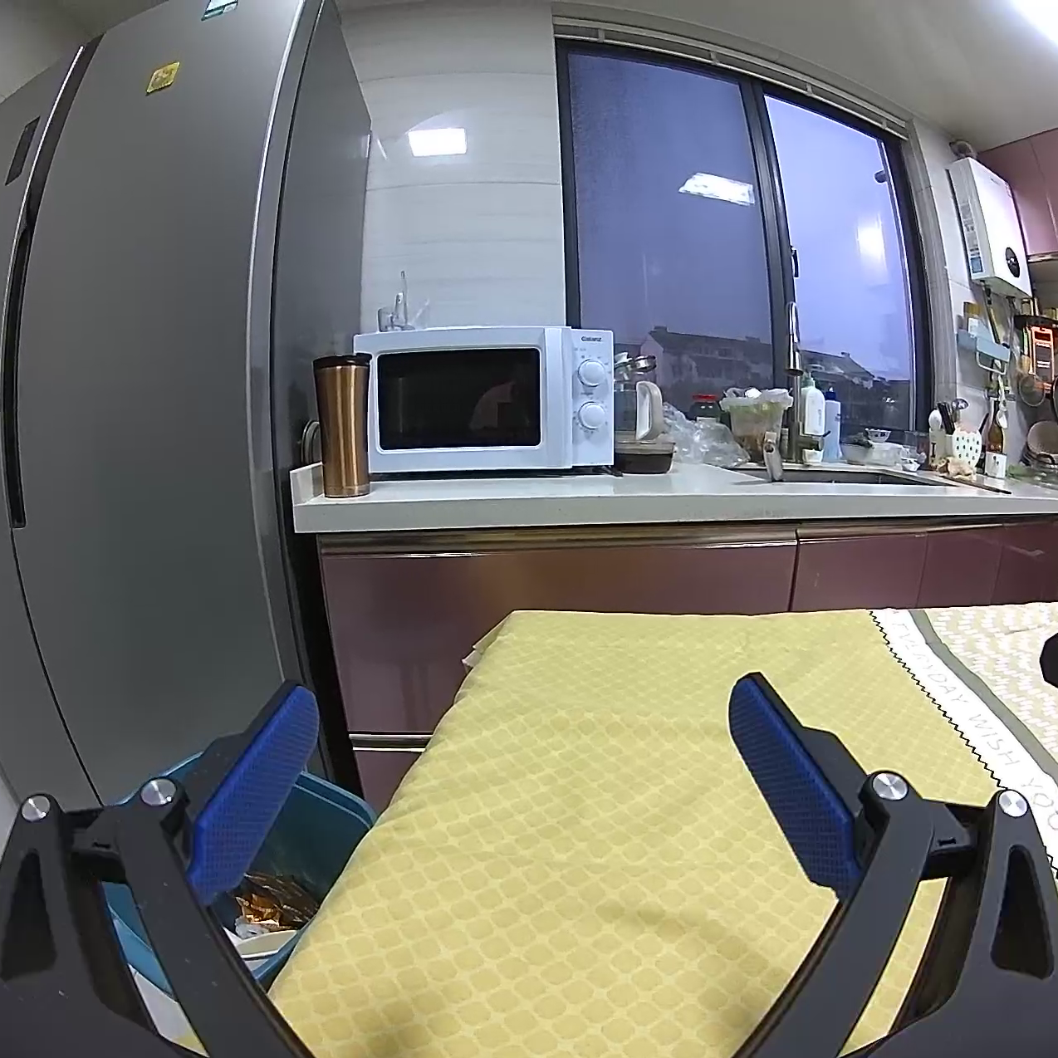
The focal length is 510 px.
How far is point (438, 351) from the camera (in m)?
0.81
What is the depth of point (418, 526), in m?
0.67
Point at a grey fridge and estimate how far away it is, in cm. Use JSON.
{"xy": [145, 267], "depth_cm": 46.5}
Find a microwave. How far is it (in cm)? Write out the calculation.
Position in the image: (459, 399)
Edge pixels: (483, 326), (486, 470)
Size in the image = √((486 − 483)² + (470 − 326)²) = 144 px
True size ≈ 24.4 cm
Distance = focal length × true size / size in the image = 510 × 24.4 / 144 = 86.4 cm
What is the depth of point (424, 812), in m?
0.23
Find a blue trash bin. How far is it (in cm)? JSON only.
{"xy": [320, 822], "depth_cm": 31.4}
